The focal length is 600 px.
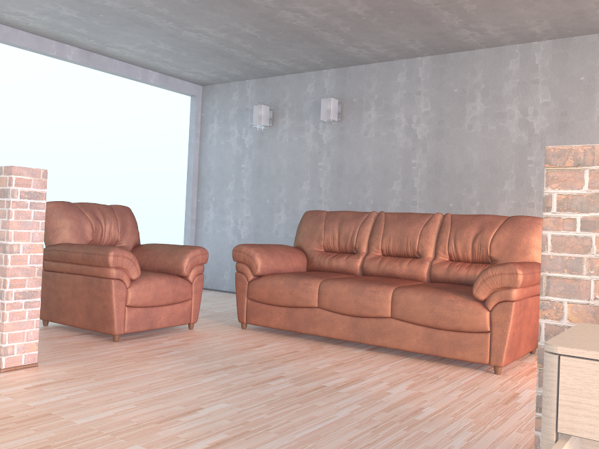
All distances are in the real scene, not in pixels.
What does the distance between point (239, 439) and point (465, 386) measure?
1466 millimetres

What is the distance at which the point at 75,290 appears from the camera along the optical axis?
13.4ft

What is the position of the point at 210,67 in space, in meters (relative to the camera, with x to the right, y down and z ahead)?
(-0.96, -1.69, 6.42)

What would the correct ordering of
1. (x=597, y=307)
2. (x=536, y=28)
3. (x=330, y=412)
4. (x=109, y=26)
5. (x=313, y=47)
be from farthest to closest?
(x=313, y=47) → (x=109, y=26) → (x=536, y=28) → (x=330, y=412) → (x=597, y=307)

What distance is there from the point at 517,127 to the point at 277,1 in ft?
7.66

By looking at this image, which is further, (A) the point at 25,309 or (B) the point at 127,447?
(A) the point at 25,309

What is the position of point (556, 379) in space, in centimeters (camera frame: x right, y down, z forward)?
(48, 29, 115)

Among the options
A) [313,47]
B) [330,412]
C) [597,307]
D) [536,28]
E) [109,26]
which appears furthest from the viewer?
[313,47]

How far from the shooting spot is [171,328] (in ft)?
14.9

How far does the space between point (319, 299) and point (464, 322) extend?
3.39ft

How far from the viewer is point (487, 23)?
4.74 meters

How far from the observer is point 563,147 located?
1580mm

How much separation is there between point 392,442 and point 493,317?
4.83ft

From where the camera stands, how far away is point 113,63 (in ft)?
20.4

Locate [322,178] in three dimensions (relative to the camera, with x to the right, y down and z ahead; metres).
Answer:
(0.24, -0.48, 6.31)

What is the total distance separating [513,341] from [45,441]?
262 centimetres

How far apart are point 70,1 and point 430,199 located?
3.50 m

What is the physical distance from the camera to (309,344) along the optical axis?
420 cm

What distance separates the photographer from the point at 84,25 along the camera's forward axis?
16.9ft

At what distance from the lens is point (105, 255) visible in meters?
3.84

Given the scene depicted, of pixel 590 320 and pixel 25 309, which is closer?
pixel 590 320

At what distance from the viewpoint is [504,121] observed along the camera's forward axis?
5278 millimetres

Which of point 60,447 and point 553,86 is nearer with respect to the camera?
point 60,447
